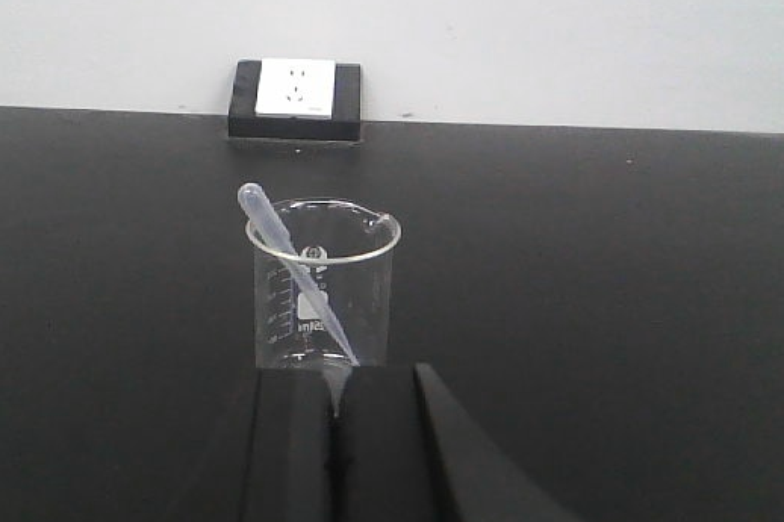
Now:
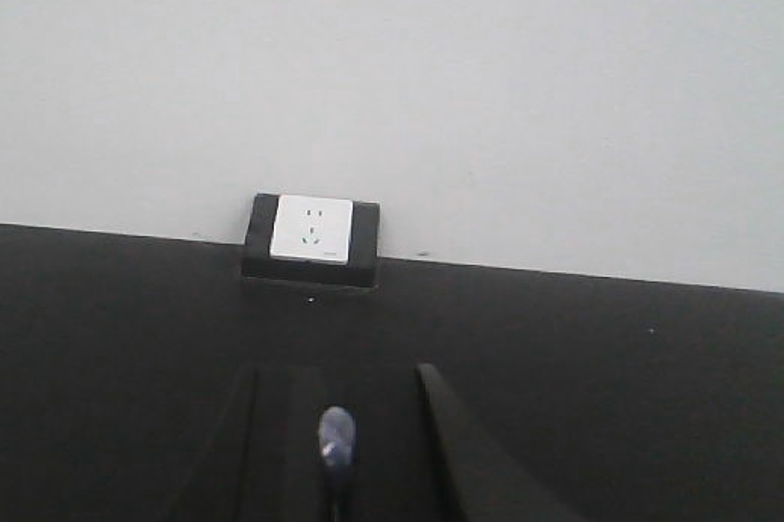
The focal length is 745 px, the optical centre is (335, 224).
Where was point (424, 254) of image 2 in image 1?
[408, 115]
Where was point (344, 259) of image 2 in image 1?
[328, 114]
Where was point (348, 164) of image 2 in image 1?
[328, 24]
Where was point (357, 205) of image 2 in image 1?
[339, 65]
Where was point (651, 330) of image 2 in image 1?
[628, 161]
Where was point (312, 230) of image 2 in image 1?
[296, 89]
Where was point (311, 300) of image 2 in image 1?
[298, 151]
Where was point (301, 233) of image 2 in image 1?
[286, 92]
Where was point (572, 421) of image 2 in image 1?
[552, 223]
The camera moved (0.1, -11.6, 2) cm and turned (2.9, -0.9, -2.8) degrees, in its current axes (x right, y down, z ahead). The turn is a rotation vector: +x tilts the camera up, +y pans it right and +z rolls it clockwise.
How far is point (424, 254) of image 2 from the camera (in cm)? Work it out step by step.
Same point in image 1: (408, 115)
Lens distortion: small
With the camera's turn undone = (408, 115) rotated by (-2.9, 0.9, 2.8) degrees = (424, 157)
Disparity in y = 157 - 254 = -97 px
Pixels from centre = 157 - 224 = -67 px
Depth = (focal length * move down - pixels from centre * move ahead) / disparity = (745 * (-11.6) - (-67) * 2) / (-97) = (-8642 - (-134)) / (-97) = -8508 / (-97) = 87.7 cm
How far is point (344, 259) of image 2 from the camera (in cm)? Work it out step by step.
Same point in image 1: (328, 114)
Lens distortion: small
With the camera's turn undone = (328, 114) rotated by (-2.9, 0.9, 2.8) degrees = (344, 152)
Disparity in y = 152 - 259 = -107 px
Pixels from centre = 152 - 224 = -72 px
Depth = (focal length * move down - pixels from centre * move ahead) / disparity = (745 * (-11.6) - (-72) * 2) / (-107) = (-8642 - (-144)) / (-107) = -8498 / (-107) = 79.4 cm
